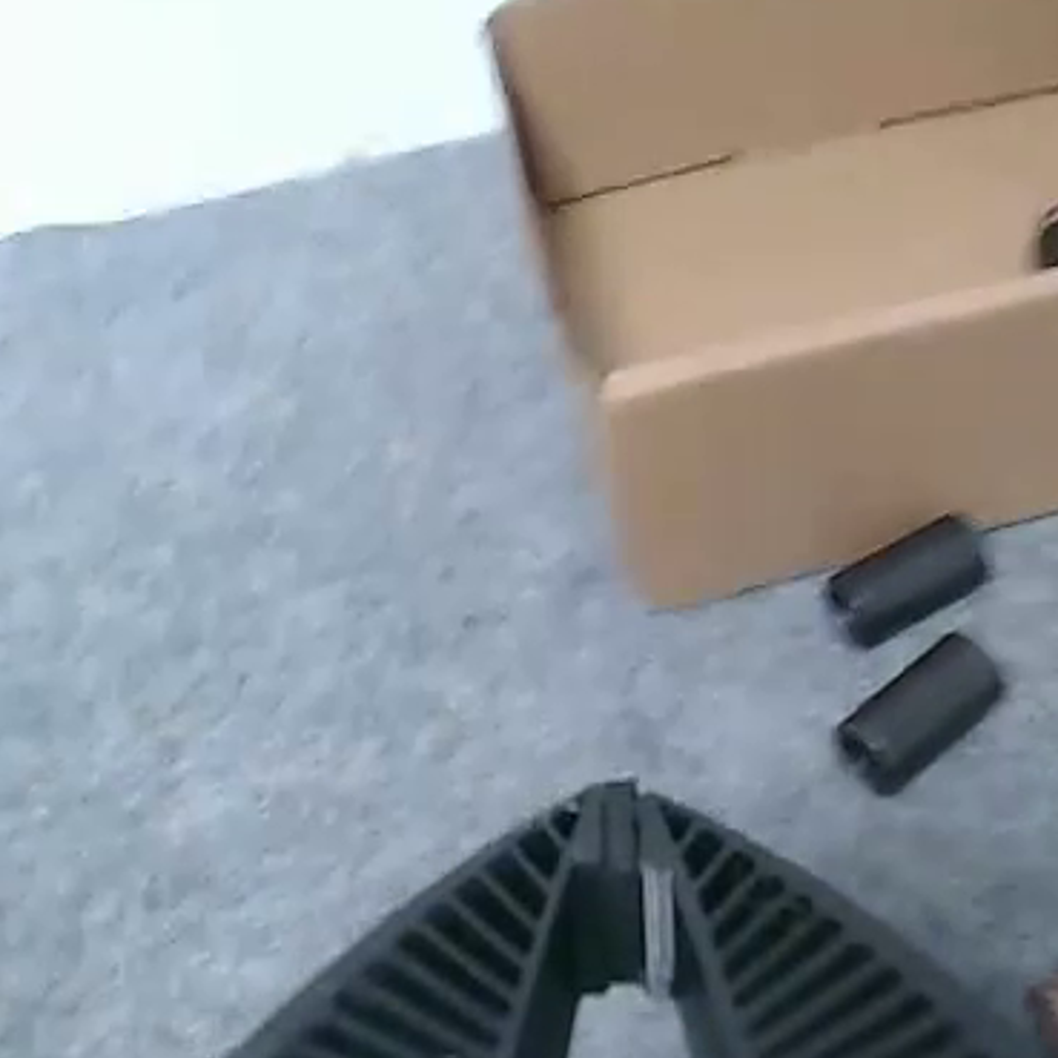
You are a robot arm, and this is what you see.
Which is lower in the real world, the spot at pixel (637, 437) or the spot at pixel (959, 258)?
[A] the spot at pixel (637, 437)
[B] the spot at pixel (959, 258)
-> B
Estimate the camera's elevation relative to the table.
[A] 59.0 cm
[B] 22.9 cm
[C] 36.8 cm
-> B
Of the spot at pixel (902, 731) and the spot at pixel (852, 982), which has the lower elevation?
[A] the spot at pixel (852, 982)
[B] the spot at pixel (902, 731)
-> B
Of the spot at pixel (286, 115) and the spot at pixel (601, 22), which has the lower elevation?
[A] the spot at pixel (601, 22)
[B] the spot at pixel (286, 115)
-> B
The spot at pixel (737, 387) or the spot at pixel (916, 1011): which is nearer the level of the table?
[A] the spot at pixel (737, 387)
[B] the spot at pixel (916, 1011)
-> A
